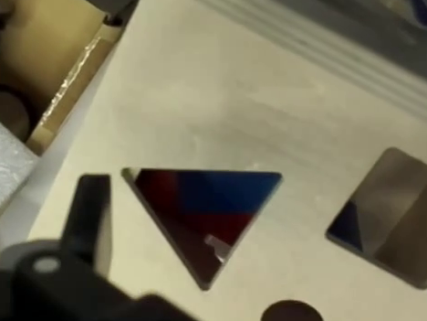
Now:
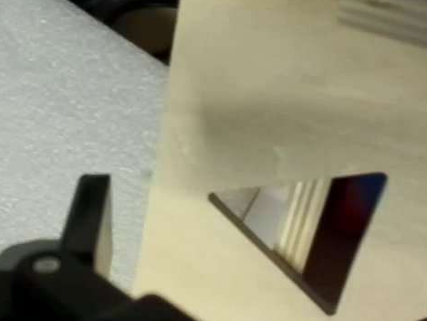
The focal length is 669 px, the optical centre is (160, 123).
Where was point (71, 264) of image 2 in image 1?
on the gripper
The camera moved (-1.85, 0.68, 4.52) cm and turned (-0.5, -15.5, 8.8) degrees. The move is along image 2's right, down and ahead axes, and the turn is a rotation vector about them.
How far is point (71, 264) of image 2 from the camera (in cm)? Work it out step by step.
Match in image 1: it moves with the camera, so can't triangulate
Depth by eye ~ 11.6 cm
